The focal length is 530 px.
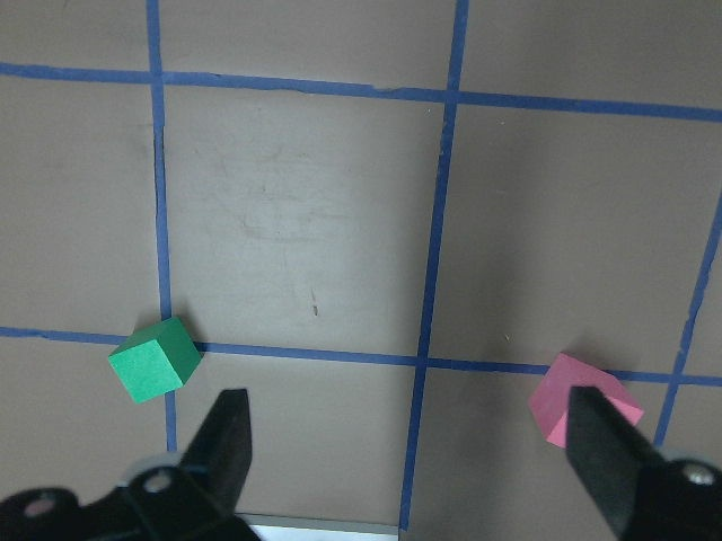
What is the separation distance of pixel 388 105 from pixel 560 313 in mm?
240

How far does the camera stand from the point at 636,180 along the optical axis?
0.442 m

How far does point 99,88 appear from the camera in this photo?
16.89 inches

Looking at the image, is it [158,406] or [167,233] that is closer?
[167,233]

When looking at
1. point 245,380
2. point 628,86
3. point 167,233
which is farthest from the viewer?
point 245,380

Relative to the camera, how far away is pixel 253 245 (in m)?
0.467

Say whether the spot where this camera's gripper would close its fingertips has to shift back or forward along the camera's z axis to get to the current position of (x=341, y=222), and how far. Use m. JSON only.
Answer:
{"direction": "forward", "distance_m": 0.300}

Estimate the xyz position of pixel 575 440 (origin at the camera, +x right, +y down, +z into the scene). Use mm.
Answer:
(54, 45, 138)

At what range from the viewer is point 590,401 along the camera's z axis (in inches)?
5.15

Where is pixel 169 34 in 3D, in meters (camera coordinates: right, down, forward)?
(-0.158, -0.185, 0.415)

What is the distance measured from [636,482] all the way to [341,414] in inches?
16.92

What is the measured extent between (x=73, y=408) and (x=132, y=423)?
0.193 ft

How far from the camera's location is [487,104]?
426 millimetres

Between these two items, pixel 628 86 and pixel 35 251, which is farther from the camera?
pixel 35 251

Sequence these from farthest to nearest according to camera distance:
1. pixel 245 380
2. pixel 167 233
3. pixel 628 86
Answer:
1. pixel 245 380
2. pixel 167 233
3. pixel 628 86

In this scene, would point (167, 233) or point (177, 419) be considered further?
point (177, 419)

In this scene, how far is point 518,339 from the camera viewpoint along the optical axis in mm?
489

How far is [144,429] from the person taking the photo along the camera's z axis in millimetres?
527

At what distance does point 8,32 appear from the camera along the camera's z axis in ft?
1.369

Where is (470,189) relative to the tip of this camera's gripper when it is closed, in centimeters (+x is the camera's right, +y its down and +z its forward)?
(7.4, -10.6, 28.8)

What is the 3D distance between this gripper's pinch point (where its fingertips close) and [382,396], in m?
0.361

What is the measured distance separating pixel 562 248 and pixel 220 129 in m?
0.309

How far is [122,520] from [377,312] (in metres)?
0.395

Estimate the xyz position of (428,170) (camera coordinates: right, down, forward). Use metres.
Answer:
(0.048, -0.082, 0.443)

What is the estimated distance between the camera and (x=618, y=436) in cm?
11.4

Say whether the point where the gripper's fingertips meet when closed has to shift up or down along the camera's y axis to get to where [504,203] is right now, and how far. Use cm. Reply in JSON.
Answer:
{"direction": "up", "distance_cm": 9.5}

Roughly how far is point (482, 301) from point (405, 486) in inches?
8.43
